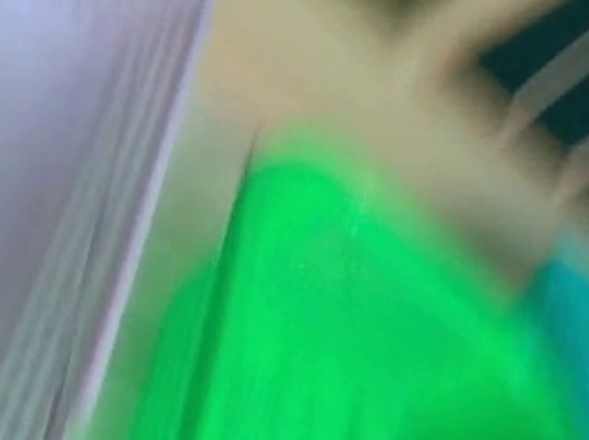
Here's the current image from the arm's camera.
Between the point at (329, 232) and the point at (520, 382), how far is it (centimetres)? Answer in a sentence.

The real-world distance between the point at (520, 382) and the point at (329, 232) is approximately 15.0 centimetres.

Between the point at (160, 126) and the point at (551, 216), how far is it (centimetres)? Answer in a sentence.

The real-world distance between the point at (551, 216) and the point at (160, 126) is approximately 38.9 centimetres.

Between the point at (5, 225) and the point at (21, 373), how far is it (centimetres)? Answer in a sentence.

The real-world distance between the point at (21, 373) and the point at (5, 225) is approximately 8.5 centimetres.

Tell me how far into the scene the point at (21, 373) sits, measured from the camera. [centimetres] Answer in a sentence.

The camera sees the point at (21, 373) at a depth of 34.9 centimetres.

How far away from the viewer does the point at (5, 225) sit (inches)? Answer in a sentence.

The point at (5, 225) has a depth from the camera of 15.9 inches.

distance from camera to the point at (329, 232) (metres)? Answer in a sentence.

The depth of the point at (329, 232) is 0.478 metres.

